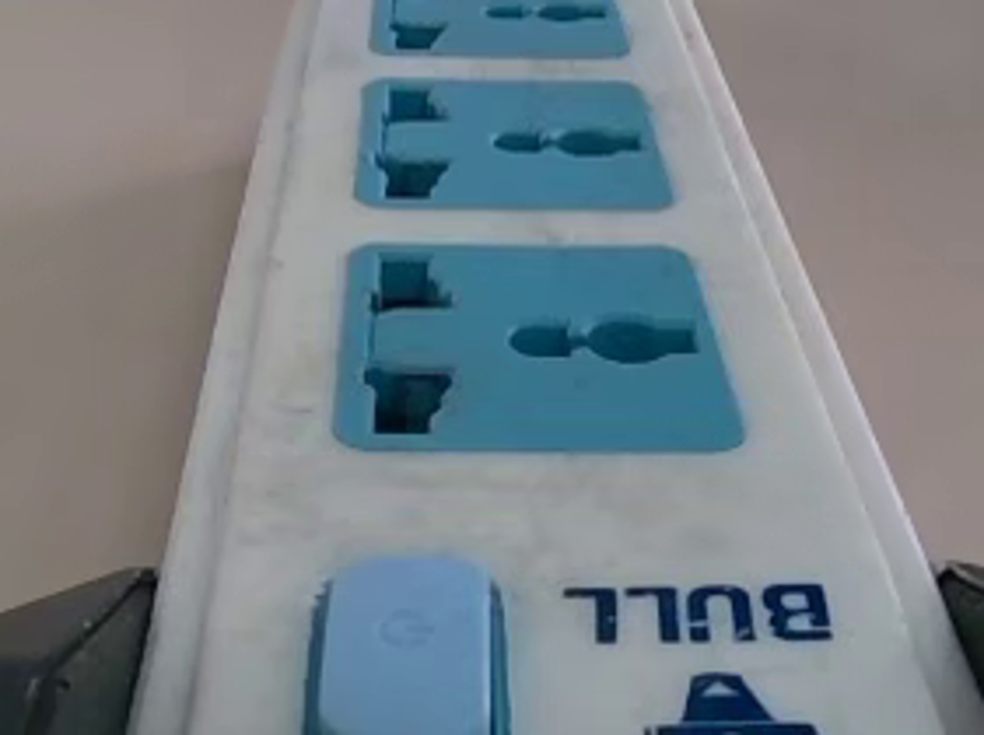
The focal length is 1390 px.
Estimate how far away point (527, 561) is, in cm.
9.7
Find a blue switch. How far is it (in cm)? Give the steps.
Location: (411, 659)
Edges: (313, 673), (502, 673)
Size in the image = 502 - 313 = 189 px
Real size ~ 1.2 cm
Distance from the camera = focal length * real size / size in the image = 1390 * 1.2 / 189 = 8.8 cm
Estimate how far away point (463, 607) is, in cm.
8.9
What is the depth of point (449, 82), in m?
0.160
